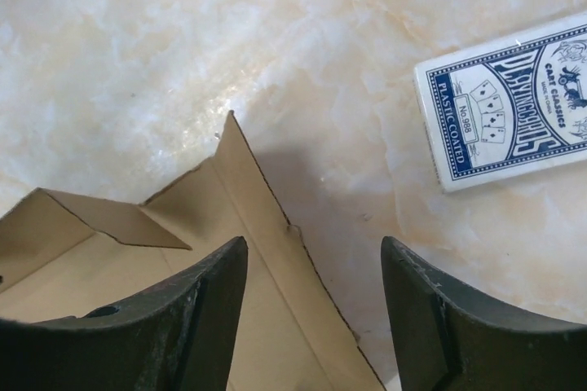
> In the camera view, which side of the grey card pack, right or left, faces toward the gripper?
Left
> Where would the grey card pack land, top or bottom, once the image is given a quarter-turn counterclockwise?
Top
